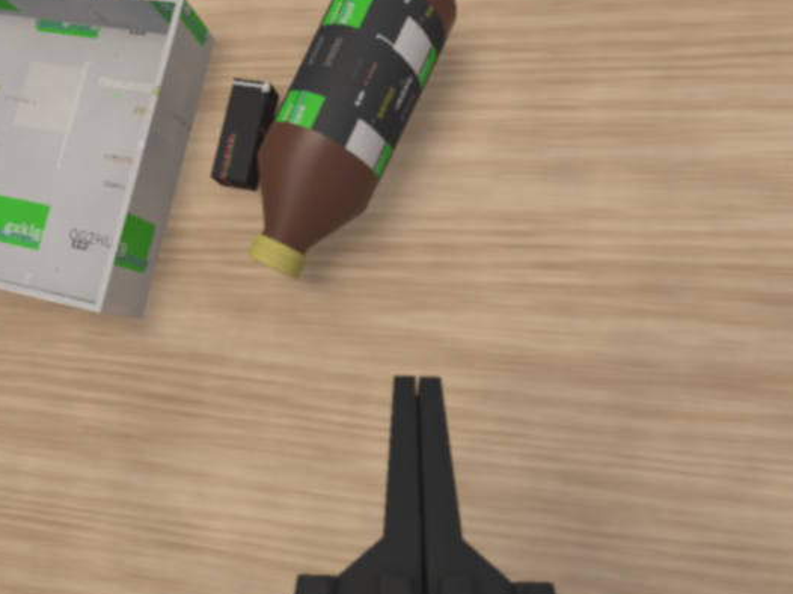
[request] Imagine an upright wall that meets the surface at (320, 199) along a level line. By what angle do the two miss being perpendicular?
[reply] 48 degrees
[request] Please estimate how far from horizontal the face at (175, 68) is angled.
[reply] 90 degrees
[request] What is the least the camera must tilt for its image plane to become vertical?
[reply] 80 degrees
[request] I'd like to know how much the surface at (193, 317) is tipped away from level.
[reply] 0 degrees
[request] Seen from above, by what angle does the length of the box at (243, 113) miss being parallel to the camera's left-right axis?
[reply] 78 degrees
